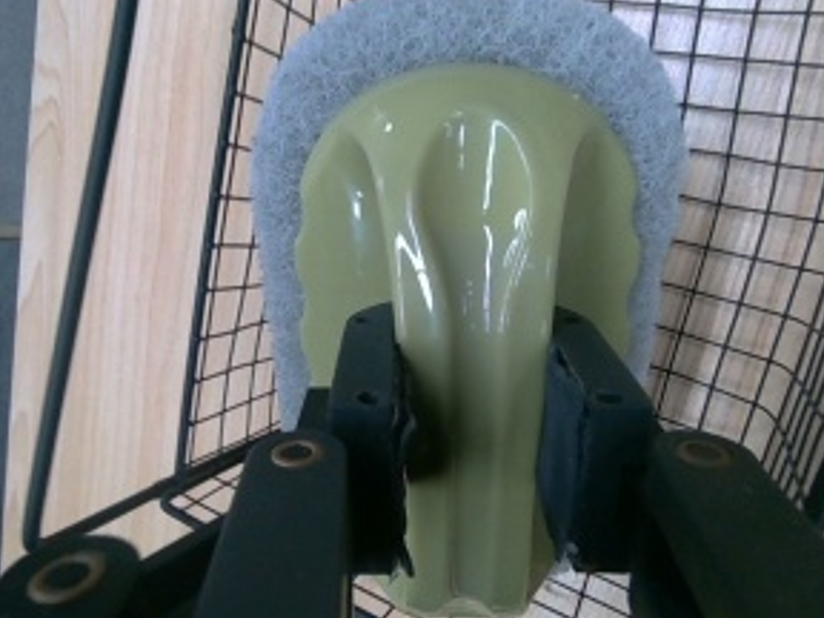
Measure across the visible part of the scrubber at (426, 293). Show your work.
Physical size: about 8.1 cm
Endpoints: (264, 275), (653, 319)
Size in the image = sqrt((653 - 264)^2 + (319 - 275)^2) = 391 px
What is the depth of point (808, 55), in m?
0.165
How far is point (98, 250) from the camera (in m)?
0.302
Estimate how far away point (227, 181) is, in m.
0.256
